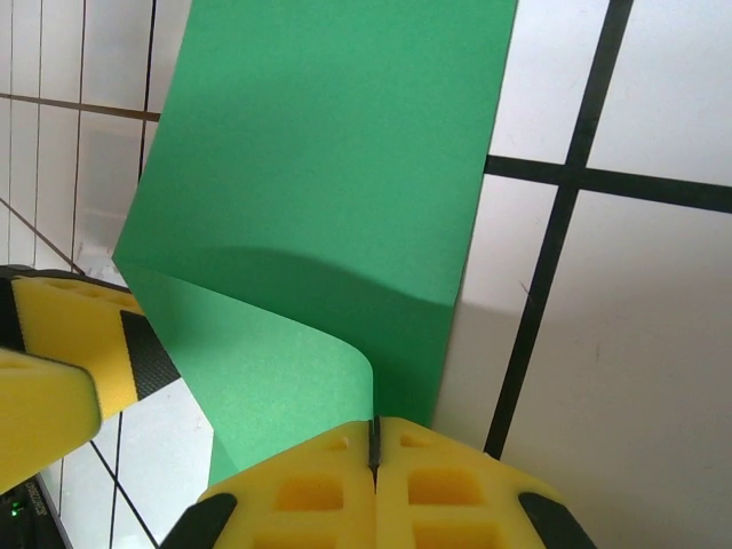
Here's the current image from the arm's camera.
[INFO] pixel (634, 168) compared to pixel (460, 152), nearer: Pixel (634, 168).
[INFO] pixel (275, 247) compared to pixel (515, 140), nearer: Pixel (515, 140).
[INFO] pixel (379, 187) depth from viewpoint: 113 millimetres.
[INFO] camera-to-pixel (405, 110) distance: 107 millimetres.
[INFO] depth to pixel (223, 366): 125 millimetres.
